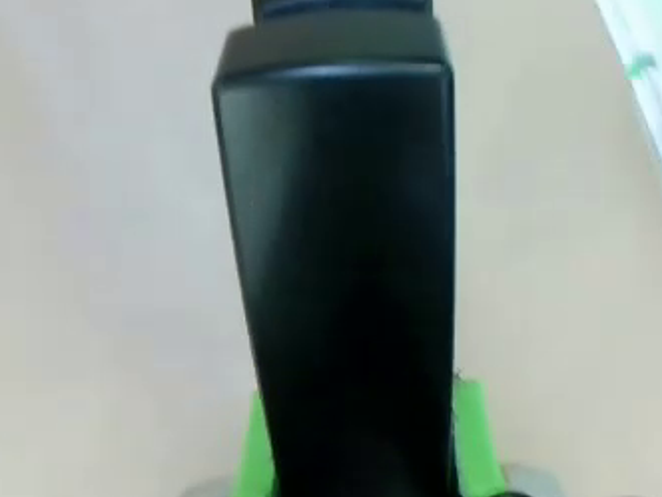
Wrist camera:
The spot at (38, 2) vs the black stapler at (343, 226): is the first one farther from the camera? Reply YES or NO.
YES
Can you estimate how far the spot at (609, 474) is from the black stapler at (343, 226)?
approx. 20 cm
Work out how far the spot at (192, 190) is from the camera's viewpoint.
approx. 24 cm
